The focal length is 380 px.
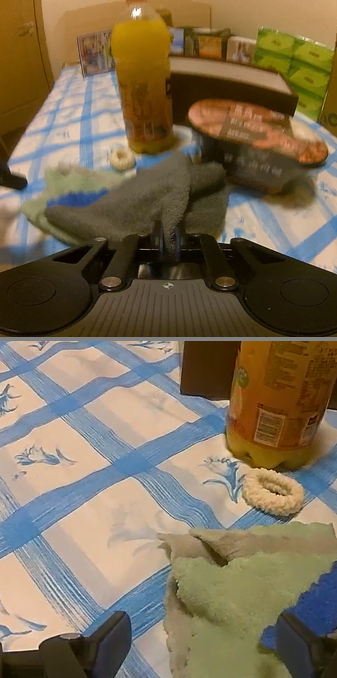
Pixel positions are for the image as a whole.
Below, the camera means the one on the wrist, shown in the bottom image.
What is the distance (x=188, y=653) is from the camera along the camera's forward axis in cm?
20.7

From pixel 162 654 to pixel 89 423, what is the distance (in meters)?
0.234

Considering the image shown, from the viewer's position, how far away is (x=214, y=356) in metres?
0.360

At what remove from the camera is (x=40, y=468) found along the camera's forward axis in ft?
1.046

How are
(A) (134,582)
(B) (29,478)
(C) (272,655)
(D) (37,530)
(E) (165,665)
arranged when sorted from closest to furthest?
(C) (272,655), (E) (165,665), (A) (134,582), (D) (37,530), (B) (29,478)

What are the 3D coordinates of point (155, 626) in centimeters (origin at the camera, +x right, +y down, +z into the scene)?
(-0.9, 7.4, 23.3)

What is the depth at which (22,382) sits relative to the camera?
0.412m

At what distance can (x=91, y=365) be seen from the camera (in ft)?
1.429

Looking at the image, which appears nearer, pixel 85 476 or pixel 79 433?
pixel 85 476

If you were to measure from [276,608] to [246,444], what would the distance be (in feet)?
0.536

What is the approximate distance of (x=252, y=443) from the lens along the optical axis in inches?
12.70

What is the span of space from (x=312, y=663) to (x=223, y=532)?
0.167 metres

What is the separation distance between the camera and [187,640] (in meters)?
0.213

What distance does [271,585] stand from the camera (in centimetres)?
22.2

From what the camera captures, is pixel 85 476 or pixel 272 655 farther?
pixel 85 476

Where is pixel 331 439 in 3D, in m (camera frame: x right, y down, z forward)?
(0.168, -0.074, 0.366)

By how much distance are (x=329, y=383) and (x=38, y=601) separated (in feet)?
0.883
